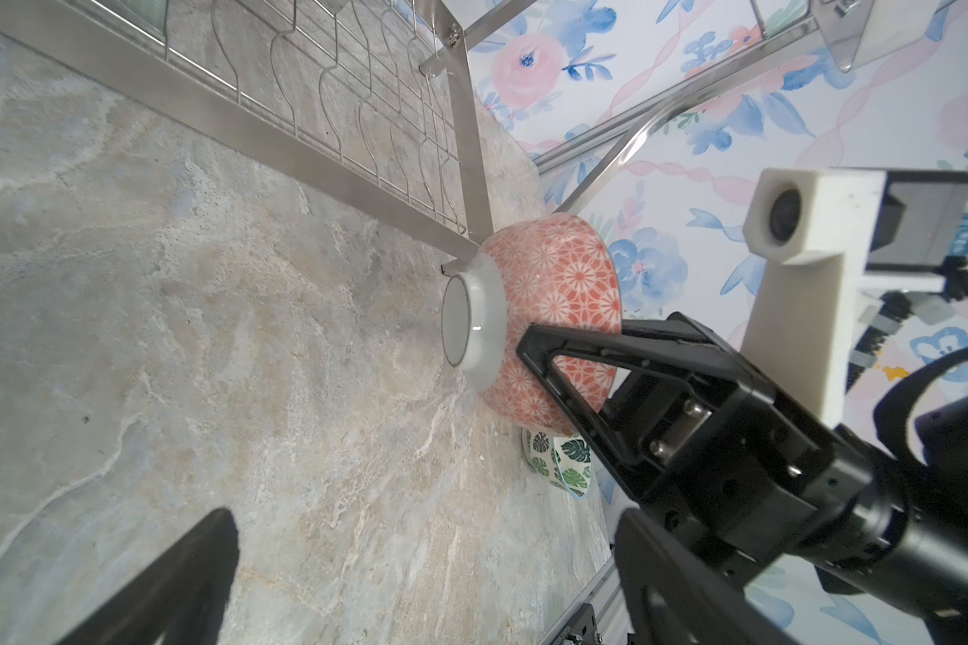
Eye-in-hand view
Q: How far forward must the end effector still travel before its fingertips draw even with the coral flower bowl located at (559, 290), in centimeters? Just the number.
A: 9.7
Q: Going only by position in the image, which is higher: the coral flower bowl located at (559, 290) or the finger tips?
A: the coral flower bowl located at (559, 290)
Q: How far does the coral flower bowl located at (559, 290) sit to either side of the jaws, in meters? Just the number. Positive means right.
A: 0.059
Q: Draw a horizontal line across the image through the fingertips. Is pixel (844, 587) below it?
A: yes
